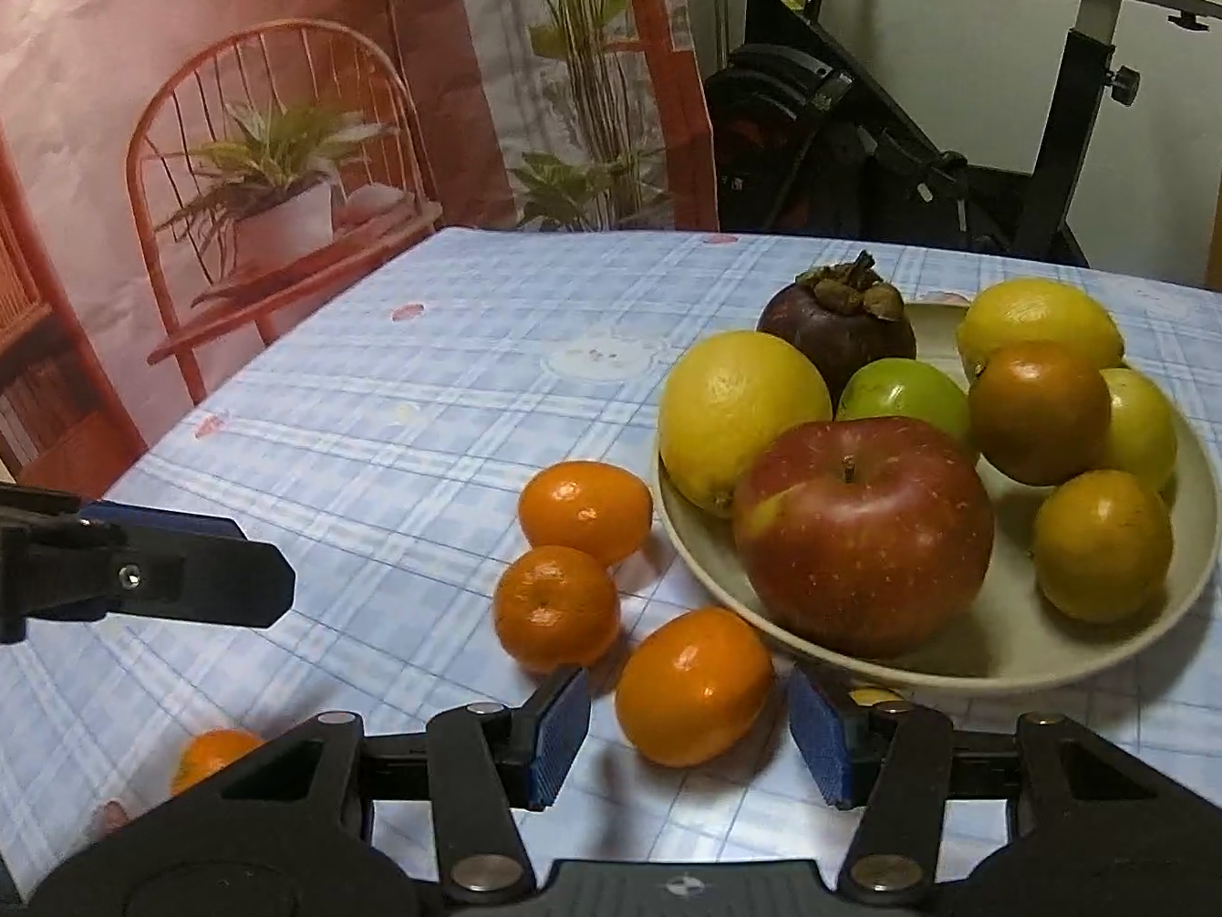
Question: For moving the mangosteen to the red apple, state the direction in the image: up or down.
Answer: down

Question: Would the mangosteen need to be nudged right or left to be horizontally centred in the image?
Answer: left

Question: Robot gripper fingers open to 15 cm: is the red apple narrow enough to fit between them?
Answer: yes

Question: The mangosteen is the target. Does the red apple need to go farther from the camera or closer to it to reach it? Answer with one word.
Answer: farther

